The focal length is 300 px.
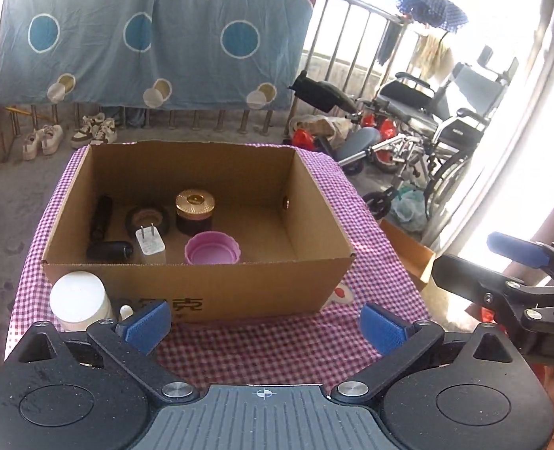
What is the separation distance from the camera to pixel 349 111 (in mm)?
1233

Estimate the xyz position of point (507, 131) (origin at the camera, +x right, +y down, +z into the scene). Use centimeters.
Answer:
(85.8, -35.2, 81.8)

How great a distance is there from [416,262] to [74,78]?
180.9 centimetres

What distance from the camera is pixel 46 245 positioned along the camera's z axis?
20.1 centimetres

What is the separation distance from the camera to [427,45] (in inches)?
58.22

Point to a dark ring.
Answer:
(146,219)

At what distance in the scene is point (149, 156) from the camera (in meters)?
0.36

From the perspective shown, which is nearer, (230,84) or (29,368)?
(29,368)

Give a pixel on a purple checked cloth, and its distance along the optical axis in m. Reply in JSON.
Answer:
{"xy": [265, 345], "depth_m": 0.302}

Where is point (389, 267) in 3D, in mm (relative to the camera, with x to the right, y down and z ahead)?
(178, 66, 443)

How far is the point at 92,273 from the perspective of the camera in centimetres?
20.5

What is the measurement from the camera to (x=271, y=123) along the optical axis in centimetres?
171.7

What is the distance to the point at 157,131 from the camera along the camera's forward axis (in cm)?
146.1

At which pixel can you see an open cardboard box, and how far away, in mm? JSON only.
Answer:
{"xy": [201, 286], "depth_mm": 252}

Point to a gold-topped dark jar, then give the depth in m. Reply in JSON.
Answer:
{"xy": [194, 211], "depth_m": 0.366}

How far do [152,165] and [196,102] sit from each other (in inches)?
48.24

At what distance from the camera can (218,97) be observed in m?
1.45

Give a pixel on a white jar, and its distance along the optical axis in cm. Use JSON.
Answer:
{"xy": [79, 302], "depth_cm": 18.0}

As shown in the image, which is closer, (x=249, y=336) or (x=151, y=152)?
(x=249, y=336)

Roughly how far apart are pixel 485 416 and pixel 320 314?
1.038ft

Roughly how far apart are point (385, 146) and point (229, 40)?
0.90 meters

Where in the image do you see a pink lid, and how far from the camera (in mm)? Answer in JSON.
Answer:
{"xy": [212, 247], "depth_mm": 374}

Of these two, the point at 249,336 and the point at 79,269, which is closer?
the point at 79,269
